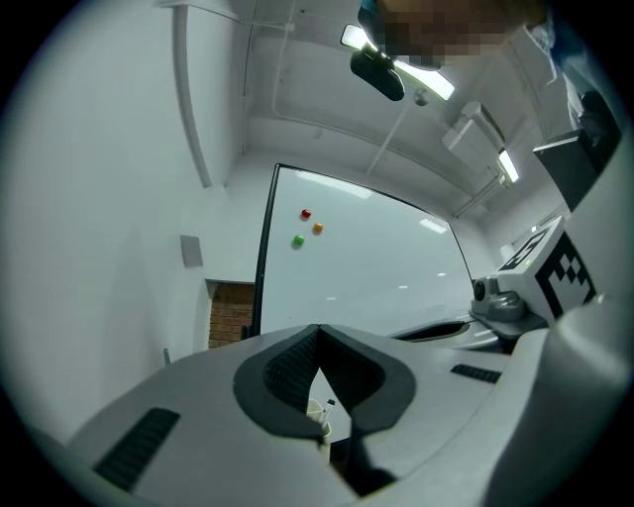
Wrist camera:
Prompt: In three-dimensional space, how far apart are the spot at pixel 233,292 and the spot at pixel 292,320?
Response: 36.5 inches

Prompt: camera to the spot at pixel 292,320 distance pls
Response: 12.4 inches

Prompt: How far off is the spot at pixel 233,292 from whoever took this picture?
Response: 40.3 inches

